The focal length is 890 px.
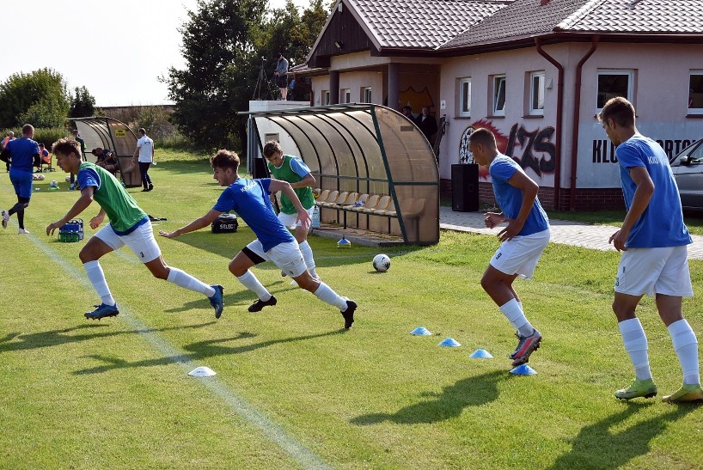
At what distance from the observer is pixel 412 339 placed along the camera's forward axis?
852 centimetres

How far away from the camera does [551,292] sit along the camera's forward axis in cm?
1130

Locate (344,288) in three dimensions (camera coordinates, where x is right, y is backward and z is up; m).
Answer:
(-0.10, -11.72, -0.70)

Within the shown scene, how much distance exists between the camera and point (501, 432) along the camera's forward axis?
5712 mm

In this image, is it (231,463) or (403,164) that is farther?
(403,164)

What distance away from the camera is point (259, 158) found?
24.9m

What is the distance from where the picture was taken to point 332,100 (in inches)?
1215

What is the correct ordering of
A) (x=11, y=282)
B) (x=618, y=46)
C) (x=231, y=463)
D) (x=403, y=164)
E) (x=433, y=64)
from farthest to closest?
(x=433, y=64)
(x=618, y=46)
(x=403, y=164)
(x=11, y=282)
(x=231, y=463)

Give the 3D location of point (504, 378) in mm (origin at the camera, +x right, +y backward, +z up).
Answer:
(1213, -7066, -1141)

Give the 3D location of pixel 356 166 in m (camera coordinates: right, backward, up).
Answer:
(0.10, -18.93, 1.46)

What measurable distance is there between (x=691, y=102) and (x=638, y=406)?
673 inches

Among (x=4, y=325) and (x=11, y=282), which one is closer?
(x=4, y=325)

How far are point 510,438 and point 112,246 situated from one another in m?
5.27

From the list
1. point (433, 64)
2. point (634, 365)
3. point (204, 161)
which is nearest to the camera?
point (634, 365)

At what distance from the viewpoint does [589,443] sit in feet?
18.0

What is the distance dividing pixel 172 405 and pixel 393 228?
1093 centimetres

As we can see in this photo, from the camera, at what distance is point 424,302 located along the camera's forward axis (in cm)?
1061

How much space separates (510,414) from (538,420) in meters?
0.21

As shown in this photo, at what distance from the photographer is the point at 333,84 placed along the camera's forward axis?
102 feet

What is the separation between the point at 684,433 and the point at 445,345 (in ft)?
9.61

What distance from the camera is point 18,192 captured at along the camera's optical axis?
18759 mm

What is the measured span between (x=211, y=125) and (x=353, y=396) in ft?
180

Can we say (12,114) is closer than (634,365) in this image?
No
